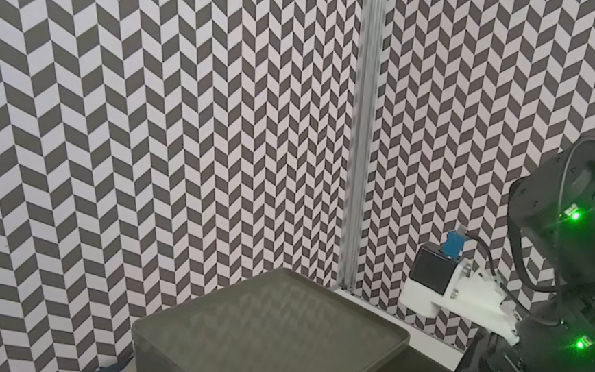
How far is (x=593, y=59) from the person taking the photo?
64.0cm

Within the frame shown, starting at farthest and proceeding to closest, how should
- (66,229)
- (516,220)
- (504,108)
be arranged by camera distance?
(504,108)
(66,229)
(516,220)

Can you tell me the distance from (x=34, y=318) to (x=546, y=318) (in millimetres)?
579

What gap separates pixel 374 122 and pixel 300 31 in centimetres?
22.1

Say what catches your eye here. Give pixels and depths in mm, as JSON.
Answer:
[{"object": "chest", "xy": [269, 334], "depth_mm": 442}]

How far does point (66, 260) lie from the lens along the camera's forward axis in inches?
23.70

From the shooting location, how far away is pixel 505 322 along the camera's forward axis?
0.986 ft

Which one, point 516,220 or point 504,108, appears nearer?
point 516,220

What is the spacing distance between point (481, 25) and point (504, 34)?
41mm

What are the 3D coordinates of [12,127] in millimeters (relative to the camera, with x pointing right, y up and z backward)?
(-290, 49, -536)

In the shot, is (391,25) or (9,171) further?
(391,25)

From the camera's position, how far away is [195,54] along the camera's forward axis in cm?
65.7

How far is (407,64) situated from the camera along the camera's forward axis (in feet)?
2.749

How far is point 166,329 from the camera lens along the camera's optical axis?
0.437 m

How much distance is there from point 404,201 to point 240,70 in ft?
1.245

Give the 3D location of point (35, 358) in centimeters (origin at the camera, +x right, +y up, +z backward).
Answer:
(-32.5, -21.0, -59.8)

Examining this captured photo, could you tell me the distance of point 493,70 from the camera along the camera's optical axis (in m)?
0.740

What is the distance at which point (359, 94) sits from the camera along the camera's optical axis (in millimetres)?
895
